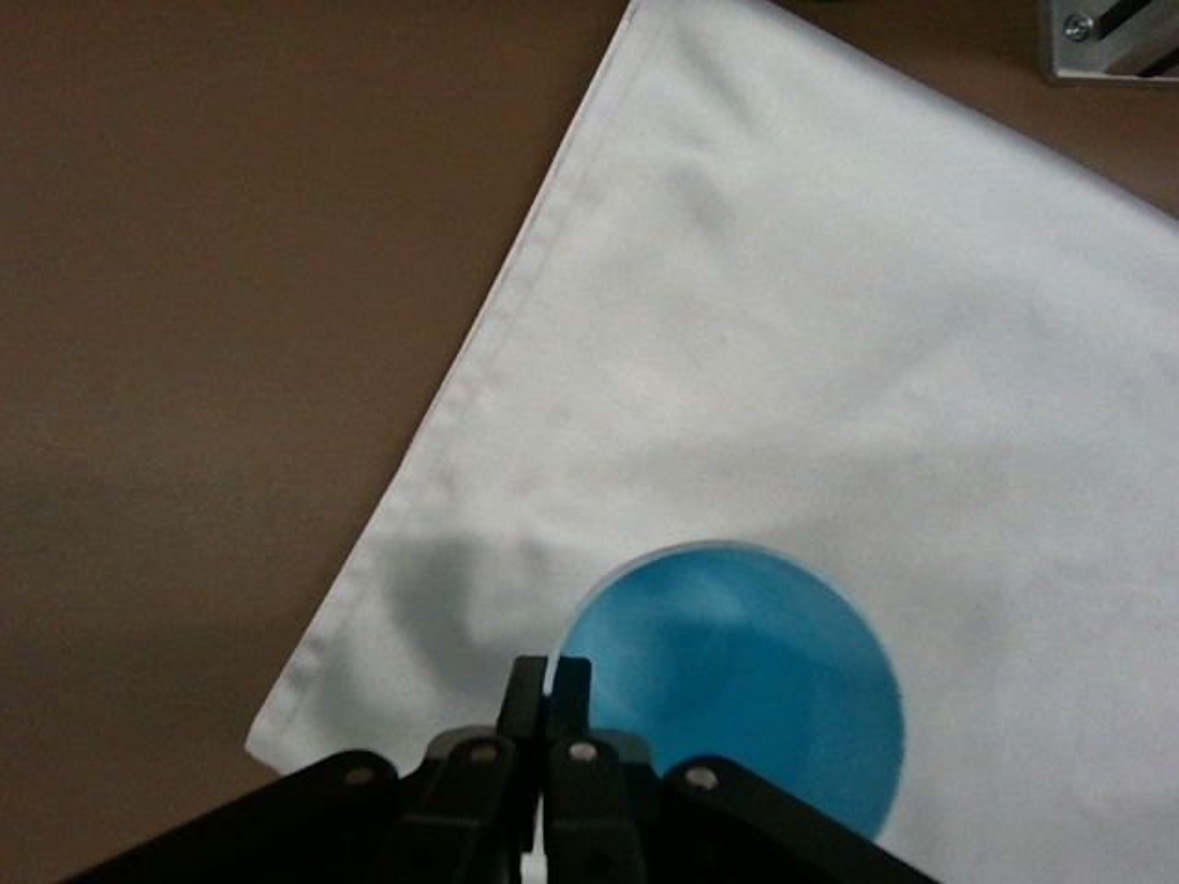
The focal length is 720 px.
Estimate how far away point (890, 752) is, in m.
0.158
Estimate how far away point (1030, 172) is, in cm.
29.0
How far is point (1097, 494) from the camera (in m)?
0.290
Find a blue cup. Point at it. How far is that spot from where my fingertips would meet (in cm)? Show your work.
Where the fingertips would meet: at (550, 719), depth ≈ 16.4 cm
Blue cup: at (737, 691), depth ≈ 20.5 cm
Forward = object depth - fingertip depth = 20.5 - 16.4 = 4.1 cm
Right of the fingertips ≈ 5.1 cm
Down from the fingertips ≈ 0.7 cm
Total distance = √(forward² + right² + down²) = √(4.1² + 5.1² + 0.7²) = 6.6 cm
